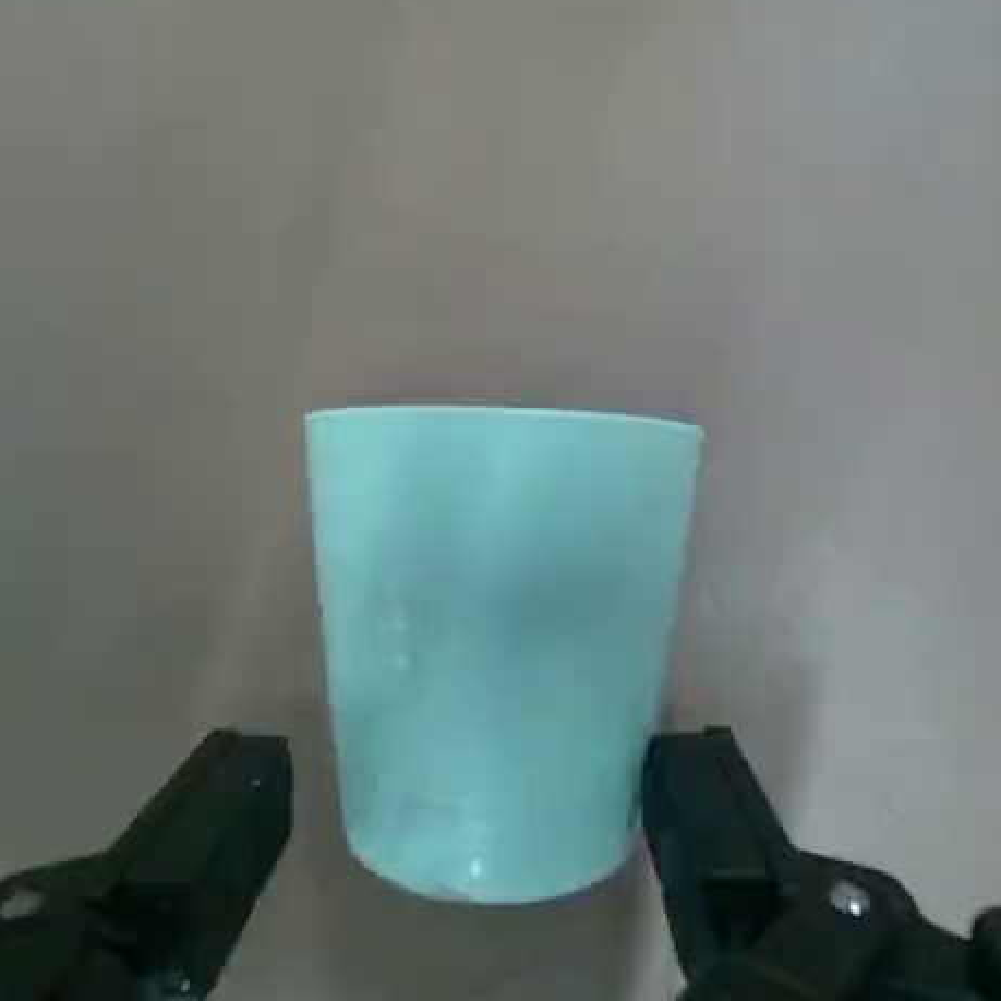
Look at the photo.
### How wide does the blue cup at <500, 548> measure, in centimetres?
Close to 6.1 centimetres.

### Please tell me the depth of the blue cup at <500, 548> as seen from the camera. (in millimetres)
It's 132 millimetres away.

